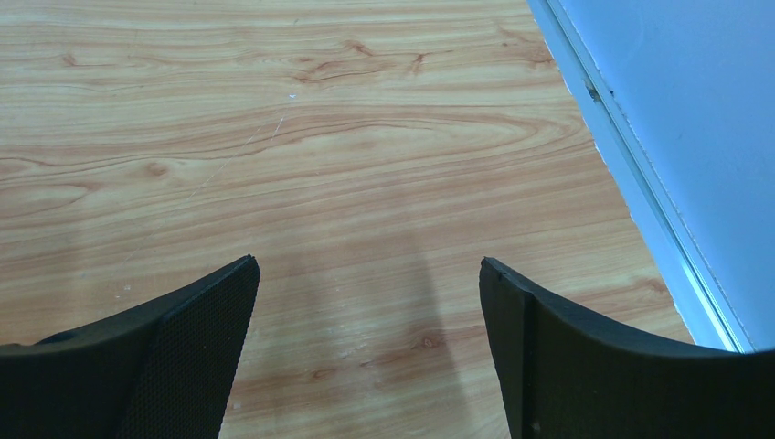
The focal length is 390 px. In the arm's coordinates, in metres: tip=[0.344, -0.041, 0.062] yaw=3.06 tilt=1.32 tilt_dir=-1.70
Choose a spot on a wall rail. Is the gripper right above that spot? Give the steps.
Wall rail: pixel (640, 183)
Going straight down, the gripper lands at: (355, 297)
Error right in the image ≈ 0.204 m
Error up in the image ≈ 0.096 m
Image right, in the arm's axes = (cos(yaw), sin(yaw)) = (cos(3.06), sin(3.06)) = (-0.997, 0.082)
Image up, in the arm's axes = (-sin(yaw), cos(yaw)) = (-0.082, -0.997)
Move = error right × image right + error up × image up = 0.204 × (-0.997, 0.082) + 0.096 × (-0.082, -0.997) = (-0.211, -0.079) m
Goal = tip + move = (0.344, -0.041) + (-0.211, -0.079) = (0.133, -0.120) m
Length of the move = √((-0.211)² + (-0.079)²) = 0.225 m
Lined up (within 0.02 m)? 0.225 ≥ 0.02, so no
